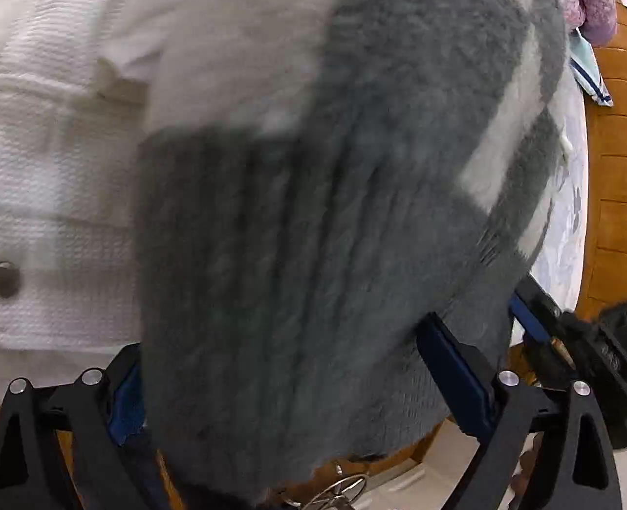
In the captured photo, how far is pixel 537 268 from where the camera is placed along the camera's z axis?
414 millimetres

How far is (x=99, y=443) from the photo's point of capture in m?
0.04

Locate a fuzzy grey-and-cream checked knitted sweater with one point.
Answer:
[325,190]

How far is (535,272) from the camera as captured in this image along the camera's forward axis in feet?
1.35

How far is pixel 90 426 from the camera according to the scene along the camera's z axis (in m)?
0.04
